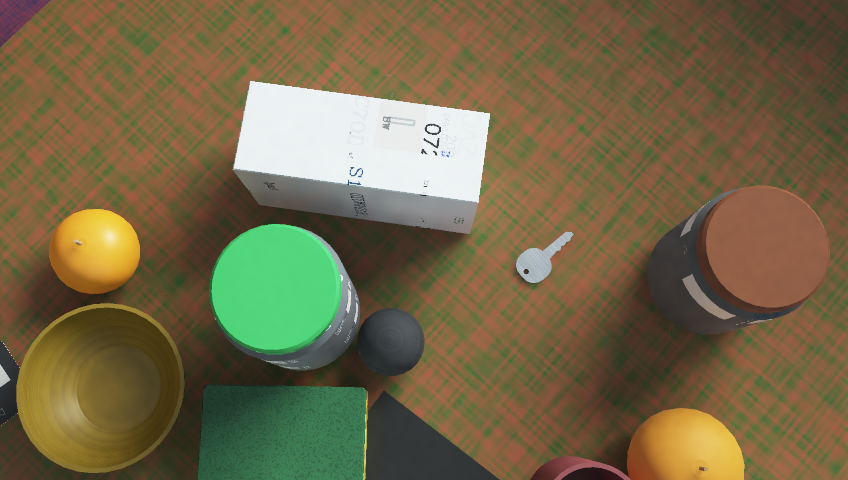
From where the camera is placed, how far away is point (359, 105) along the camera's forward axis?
0.576m

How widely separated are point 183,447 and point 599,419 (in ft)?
0.994

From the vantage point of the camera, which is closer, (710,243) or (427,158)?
(710,243)

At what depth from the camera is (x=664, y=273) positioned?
60.3 cm

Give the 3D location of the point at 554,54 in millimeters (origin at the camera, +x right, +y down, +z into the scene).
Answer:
(104, -148, 689)

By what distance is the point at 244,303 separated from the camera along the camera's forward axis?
51.1 centimetres

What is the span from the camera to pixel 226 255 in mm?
517

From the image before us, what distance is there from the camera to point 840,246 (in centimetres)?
65.9

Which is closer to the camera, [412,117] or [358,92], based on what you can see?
[412,117]

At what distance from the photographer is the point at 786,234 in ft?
1.748

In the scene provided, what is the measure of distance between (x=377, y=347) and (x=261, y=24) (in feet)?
0.926

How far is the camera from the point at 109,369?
63.5 cm

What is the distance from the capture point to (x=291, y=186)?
23.24 inches

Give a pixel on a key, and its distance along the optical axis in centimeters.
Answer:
(539, 260), 65.3 centimeters

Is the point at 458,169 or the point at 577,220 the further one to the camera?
the point at 577,220

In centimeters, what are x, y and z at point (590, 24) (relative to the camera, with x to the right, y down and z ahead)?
(13.3, -17.3, 69.4)

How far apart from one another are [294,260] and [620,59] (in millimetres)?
329

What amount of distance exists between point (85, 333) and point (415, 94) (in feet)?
1.000

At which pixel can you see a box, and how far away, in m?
(362,156), 0.569 m
